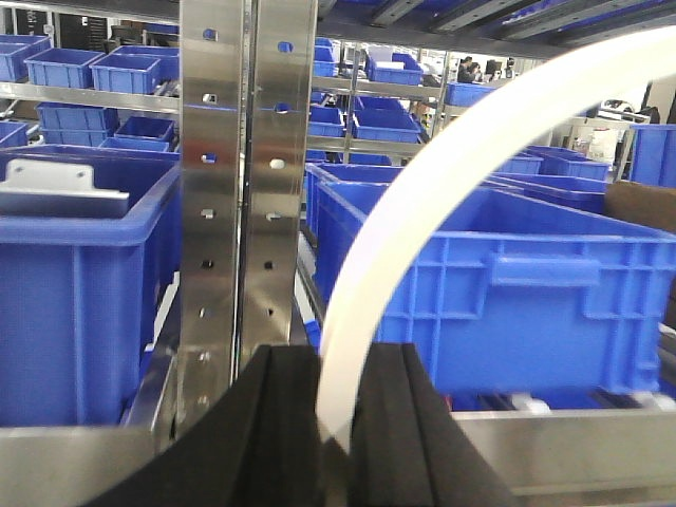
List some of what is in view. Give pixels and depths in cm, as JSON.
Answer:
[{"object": "big blue box", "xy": [528, 296], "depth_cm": 50.3}, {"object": "PVC pipe", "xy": [407, 202], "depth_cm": 9.7}, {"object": "shiny metal post", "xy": [248, 189], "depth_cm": 46.1}]

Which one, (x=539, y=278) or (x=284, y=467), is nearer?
(x=284, y=467)

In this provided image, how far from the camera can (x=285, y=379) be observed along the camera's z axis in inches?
3.85

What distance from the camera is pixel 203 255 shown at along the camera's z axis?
461mm

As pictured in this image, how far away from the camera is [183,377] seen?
48.9 cm

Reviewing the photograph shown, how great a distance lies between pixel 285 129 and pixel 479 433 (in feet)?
1.04

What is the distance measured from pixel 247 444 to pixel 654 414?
0.55 m

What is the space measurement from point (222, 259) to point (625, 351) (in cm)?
41.1

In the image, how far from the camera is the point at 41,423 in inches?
15.24

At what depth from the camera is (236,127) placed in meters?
0.44

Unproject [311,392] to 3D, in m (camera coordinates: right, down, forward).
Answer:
(-0.003, 0.030, 0.095)

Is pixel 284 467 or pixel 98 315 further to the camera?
pixel 98 315

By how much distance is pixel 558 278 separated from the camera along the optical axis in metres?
0.48

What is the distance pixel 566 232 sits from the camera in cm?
67.7

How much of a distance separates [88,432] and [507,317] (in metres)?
0.38

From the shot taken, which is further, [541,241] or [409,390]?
[541,241]

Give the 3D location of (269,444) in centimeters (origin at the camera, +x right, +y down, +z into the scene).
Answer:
(-0.9, 3.4, 8.3)

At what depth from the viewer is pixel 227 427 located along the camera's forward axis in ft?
0.27
